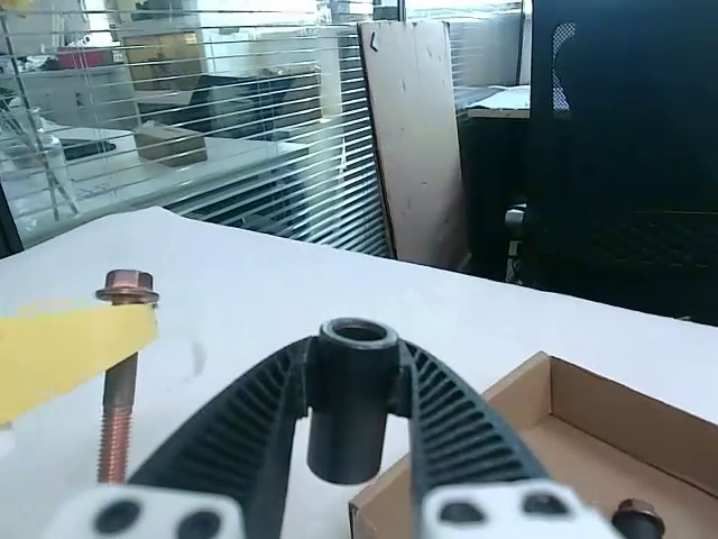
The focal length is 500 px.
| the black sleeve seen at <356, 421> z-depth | 12.2 centimeters |
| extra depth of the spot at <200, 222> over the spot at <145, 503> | 64.0 centimeters |
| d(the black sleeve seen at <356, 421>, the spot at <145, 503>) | 5.7 centimeters |
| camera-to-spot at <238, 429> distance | 9.4 centimeters |
